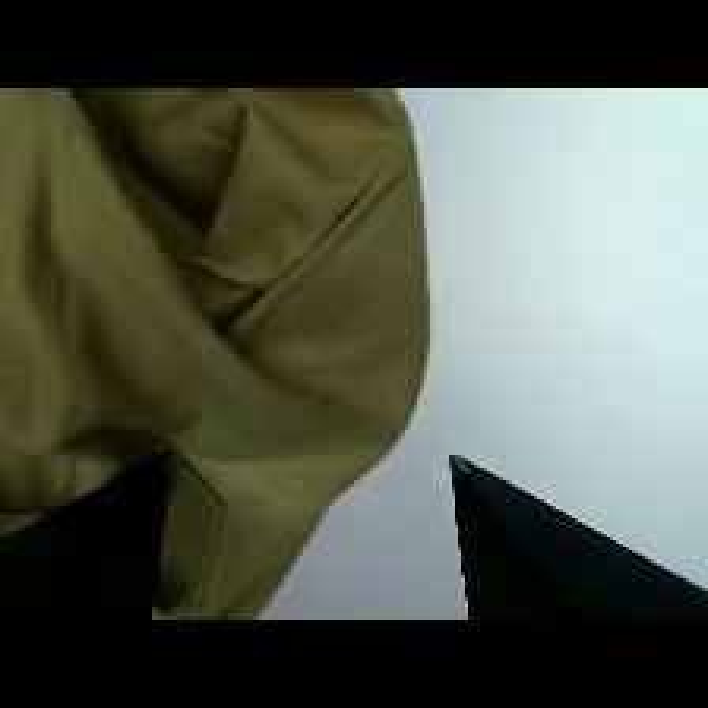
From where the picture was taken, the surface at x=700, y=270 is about 5.1 inches away.
